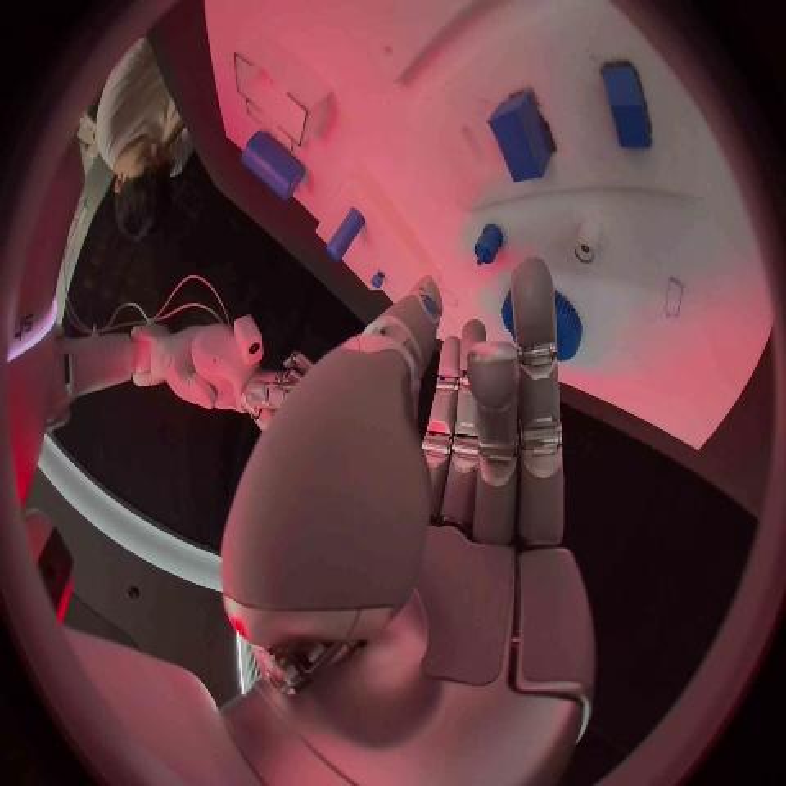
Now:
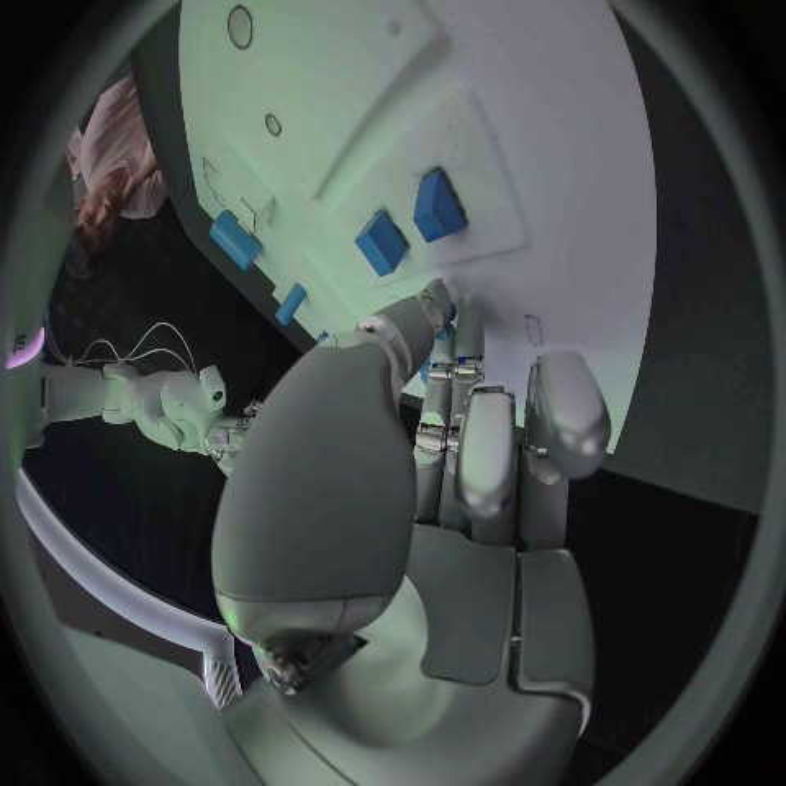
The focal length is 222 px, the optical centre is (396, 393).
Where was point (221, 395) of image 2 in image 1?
[258, 347]
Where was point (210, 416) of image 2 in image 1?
[246, 371]
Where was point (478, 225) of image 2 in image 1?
[662, 150]
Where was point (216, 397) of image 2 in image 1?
[253, 349]
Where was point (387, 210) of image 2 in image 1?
[532, 94]
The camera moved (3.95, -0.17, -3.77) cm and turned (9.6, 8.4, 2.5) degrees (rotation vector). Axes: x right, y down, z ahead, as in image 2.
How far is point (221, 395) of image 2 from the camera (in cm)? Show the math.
In image 1: (258, 347)
Lens distortion: too large to triangulate
Depth by eye ≈ 30.4 cm
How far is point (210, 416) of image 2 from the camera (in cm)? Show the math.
In image 1: (246, 371)
Lens distortion: too large to triangulate
Depth by eye ≈ 30.0 cm
